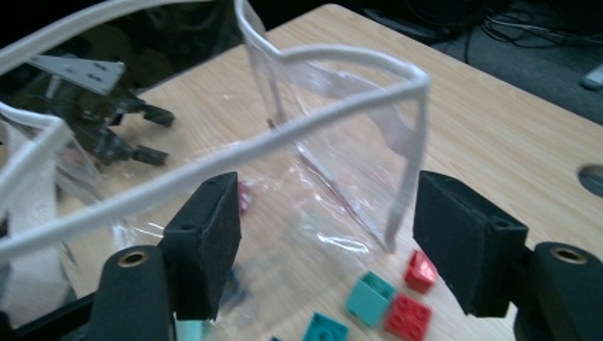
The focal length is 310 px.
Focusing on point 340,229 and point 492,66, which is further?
point 492,66

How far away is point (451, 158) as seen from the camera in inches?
14.81

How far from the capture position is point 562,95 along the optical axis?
4.227ft

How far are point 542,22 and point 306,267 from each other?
2.017m

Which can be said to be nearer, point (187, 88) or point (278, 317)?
point (278, 317)

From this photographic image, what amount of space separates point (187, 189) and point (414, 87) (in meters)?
0.118

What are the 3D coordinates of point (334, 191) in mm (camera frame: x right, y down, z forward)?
(40, 24, 362)

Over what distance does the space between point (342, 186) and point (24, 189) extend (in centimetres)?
27.9

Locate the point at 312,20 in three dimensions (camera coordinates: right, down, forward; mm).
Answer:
(22, -295, 605)

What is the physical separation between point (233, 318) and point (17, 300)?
7.12 inches

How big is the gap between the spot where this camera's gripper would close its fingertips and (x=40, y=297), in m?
0.151

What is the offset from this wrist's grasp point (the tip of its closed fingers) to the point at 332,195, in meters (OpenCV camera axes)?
(0.027, 0.022, 0.248)

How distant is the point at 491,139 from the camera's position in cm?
38.7

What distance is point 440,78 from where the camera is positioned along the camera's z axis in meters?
0.467

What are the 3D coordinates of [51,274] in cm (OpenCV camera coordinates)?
(-12.8, 5.4, 15.8)

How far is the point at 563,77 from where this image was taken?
135.4cm

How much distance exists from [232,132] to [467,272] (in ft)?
1.297

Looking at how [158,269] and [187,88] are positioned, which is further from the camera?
[187,88]

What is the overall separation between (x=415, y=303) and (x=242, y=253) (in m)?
0.175

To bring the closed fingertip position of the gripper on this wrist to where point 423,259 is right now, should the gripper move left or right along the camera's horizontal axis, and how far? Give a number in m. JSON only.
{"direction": "right", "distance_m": 0.101}

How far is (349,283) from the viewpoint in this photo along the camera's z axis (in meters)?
0.299

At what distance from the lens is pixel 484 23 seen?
162.6cm

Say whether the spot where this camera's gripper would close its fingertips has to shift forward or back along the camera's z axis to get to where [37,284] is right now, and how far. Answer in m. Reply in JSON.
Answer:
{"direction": "forward", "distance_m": 0.038}

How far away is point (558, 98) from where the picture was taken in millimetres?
1283

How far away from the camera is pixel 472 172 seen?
14.23 inches

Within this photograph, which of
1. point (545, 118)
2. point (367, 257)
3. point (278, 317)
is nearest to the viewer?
point (278, 317)

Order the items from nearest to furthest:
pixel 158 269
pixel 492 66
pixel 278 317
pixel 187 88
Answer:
pixel 158 269, pixel 278 317, pixel 187 88, pixel 492 66
